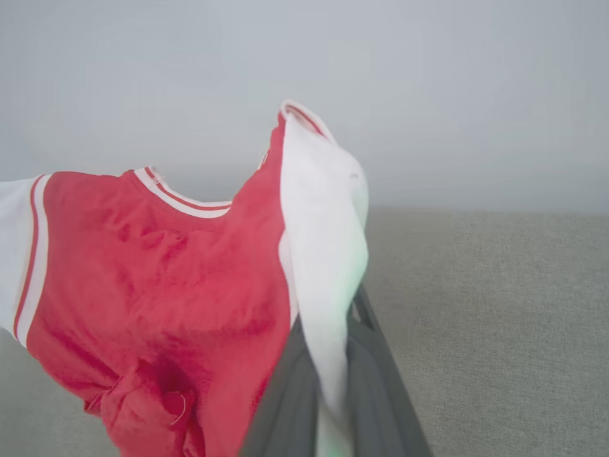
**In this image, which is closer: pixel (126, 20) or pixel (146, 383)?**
Pixel (146, 383) is the nearer one.

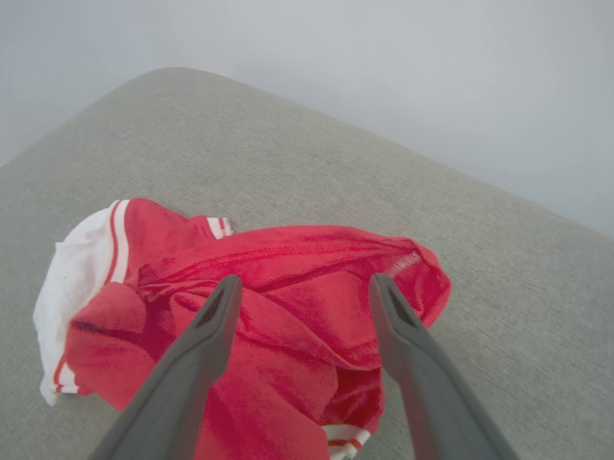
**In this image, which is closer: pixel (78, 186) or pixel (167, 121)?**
Pixel (78, 186) is the nearer one.

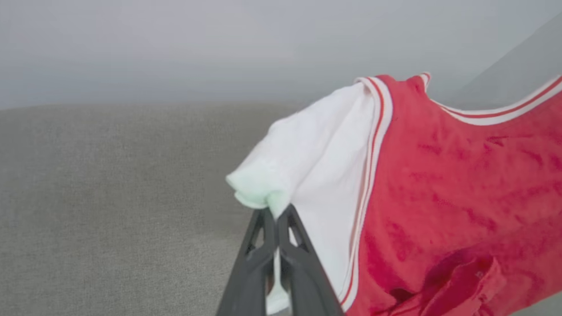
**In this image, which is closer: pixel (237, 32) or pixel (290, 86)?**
Pixel (237, 32) is the nearer one.

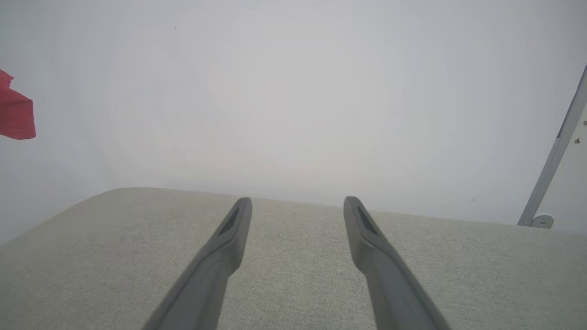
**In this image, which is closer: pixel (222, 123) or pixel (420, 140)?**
Pixel (420, 140) is the nearer one.

